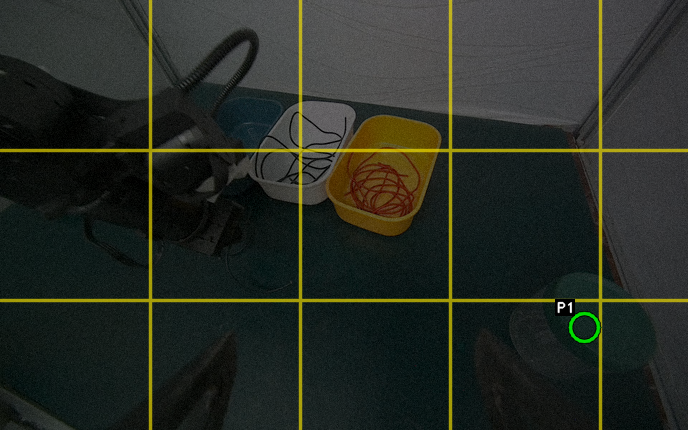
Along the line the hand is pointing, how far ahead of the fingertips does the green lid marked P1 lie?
0.088 m

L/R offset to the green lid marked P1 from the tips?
0.211 m right

